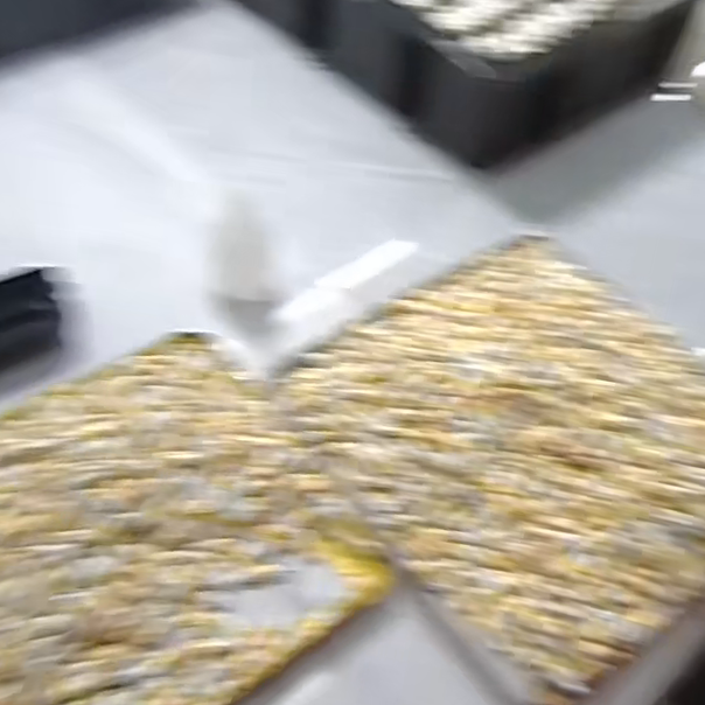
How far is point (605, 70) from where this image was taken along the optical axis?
0.577 metres

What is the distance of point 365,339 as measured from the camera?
428mm

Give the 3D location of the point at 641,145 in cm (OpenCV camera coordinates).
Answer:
(23.6, -16.7, 59.3)

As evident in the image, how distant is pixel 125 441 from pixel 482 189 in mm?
348

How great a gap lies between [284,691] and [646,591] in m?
0.185

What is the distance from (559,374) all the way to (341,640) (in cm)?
19.0

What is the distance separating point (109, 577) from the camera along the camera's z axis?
32.2 cm

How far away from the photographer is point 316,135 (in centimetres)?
58.3

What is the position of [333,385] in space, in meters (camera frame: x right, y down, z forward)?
(-0.011, 0.020, 0.403)

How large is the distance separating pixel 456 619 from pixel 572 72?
42.6 centimetres

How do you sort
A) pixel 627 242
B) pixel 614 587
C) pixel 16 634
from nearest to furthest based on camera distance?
1. pixel 16 634
2. pixel 614 587
3. pixel 627 242

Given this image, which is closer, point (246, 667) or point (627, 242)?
point (246, 667)

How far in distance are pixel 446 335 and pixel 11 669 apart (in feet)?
0.938

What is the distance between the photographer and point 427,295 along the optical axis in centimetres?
46.0

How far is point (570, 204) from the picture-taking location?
574 mm

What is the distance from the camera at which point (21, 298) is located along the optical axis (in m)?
0.427

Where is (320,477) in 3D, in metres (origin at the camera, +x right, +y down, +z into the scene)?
(-0.017, 0.067, 0.365)

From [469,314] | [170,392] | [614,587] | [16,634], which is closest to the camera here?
[16,634]

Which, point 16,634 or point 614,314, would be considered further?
point 614,314

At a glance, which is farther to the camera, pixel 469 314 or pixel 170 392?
pixel 469 314

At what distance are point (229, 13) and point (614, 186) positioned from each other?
1.235 ft

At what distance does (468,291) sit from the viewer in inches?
18.10

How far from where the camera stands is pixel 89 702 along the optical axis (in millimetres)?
292
